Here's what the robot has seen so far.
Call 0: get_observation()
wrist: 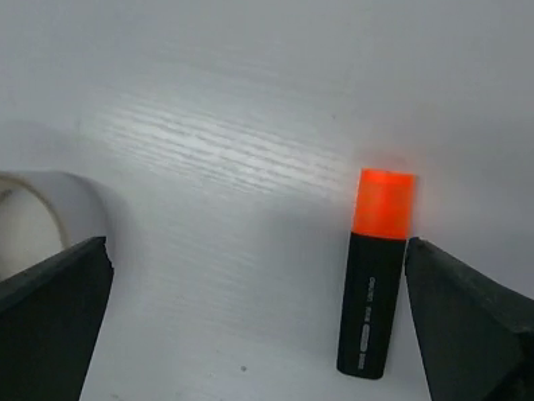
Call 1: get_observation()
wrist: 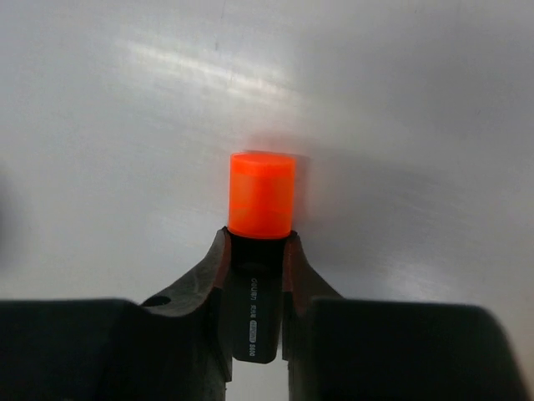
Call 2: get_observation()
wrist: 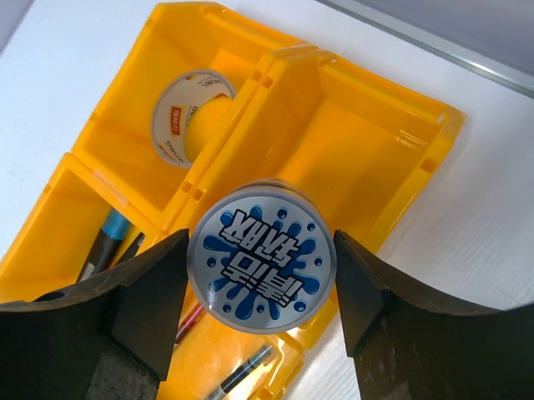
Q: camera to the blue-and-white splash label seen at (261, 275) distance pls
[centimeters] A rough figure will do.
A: 13 cm
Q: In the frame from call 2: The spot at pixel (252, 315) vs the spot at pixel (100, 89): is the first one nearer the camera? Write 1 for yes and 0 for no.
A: 1
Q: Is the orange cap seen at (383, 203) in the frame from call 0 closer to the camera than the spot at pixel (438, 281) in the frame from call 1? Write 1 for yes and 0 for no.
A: 0
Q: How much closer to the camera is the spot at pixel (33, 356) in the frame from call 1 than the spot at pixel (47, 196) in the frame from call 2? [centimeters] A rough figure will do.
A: 23 cm
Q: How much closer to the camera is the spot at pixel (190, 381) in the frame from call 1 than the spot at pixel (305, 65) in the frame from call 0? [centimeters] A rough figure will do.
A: 20 cm
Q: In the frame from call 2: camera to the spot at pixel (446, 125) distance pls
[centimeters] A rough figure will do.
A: 20 cm
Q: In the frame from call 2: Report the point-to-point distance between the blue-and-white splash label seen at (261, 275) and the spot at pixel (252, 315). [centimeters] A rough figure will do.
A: 2 cm
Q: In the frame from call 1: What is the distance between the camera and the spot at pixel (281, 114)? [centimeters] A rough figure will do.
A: 13 cm
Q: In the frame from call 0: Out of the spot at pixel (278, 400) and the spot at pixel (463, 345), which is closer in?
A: the spot at pixel (463, 345)
